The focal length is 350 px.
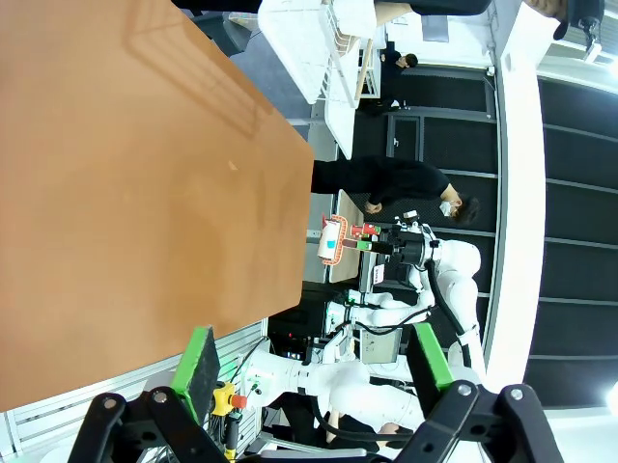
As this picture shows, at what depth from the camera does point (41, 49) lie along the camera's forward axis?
0.26 meters

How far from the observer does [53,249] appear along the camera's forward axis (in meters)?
0.32

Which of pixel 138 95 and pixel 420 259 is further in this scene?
pixel 420 259

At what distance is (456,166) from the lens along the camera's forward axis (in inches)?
141.88

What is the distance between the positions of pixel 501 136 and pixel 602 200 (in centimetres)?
144.1

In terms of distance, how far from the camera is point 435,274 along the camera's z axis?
2.943ft

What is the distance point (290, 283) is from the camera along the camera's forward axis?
117.0 cm

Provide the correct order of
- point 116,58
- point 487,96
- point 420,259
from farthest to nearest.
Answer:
point 487,96 → point 420,259 → point 116,58

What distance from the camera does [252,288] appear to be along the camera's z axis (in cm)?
87.5

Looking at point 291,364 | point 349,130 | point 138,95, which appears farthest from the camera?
point 349,130

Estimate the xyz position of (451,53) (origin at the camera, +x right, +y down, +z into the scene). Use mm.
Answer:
(1724, -2215, 3589)

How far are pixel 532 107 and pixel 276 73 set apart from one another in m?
2.80

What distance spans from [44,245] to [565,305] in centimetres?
419.7

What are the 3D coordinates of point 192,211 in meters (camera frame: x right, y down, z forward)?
(-0.207, -0.044, 0.600)

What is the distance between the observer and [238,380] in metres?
0.95

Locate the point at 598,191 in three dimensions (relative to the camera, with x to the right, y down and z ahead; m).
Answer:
(3.281, -0.513, 2.974)

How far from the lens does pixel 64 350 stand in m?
0.33

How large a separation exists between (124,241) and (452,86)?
4.17m

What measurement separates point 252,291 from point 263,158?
340 mm

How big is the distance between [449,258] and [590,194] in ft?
11.59

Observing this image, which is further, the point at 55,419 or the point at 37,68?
the point at 55,419

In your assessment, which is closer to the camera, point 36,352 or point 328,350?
point 36,352

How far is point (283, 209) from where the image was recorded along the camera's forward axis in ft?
3.43
